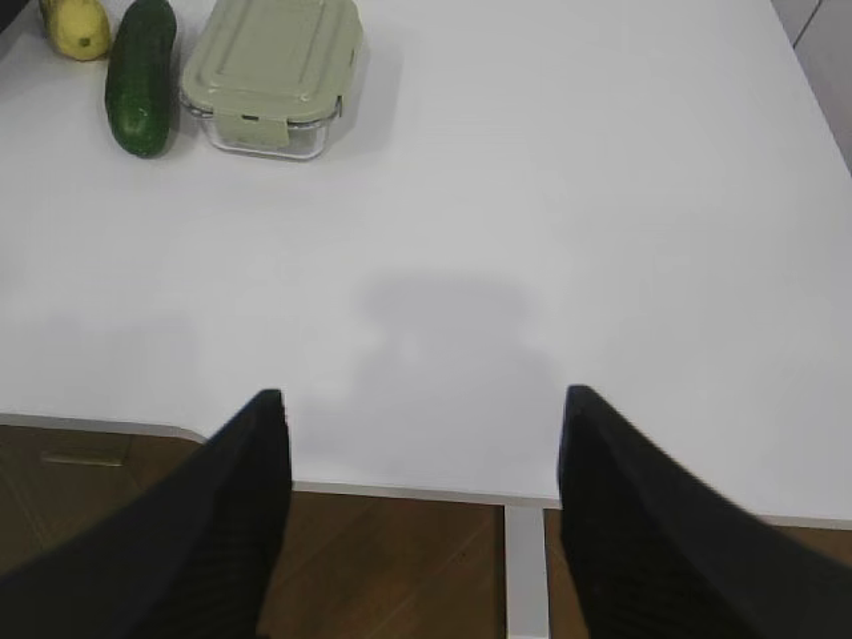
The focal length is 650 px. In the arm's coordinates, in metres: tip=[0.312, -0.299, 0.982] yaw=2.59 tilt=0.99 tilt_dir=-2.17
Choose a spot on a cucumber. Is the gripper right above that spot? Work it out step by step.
Cucumber: at (137, 96)
Going straight down, the gripper lands at: (379, 599)
Gap right in the image ≈ -0.166 m
Gap up in the image ≈ 0.296 m
Image right, in the arm's axes = (cos(yaw), sin(yaw)) = (cos(2.59), sin(2.59)) = (-0.852, 0.524)
Image up, in the arm's axes = (-sin(yaw), cos(yaw)) = (-0.524, -0.852)
Move = gap right × image right + gap up × image up = -0.166 × (-0.852, 0.524) + 0.296 × (-0.524, -0.852) = (-0.014, -0.339) m
Goal = tip + move = (0.312, -0.299) + (-0.014, -0.339) = (0.298, -0.638) m
Distance to move = √((-0.014)² + (-0.339)²) = 0.339 m
Lined up (within 0.02 m)? 0.339 ≥ 0.02, so no
